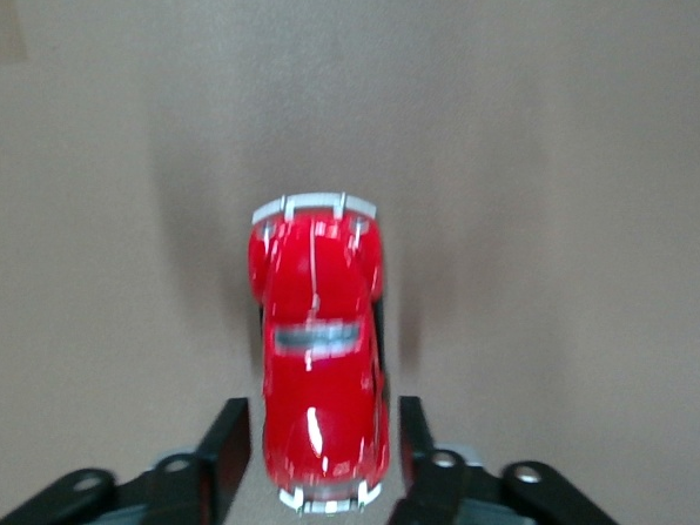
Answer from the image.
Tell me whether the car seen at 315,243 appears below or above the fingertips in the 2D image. above
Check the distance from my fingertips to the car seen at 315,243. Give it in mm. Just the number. 69
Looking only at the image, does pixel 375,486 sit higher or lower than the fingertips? lower
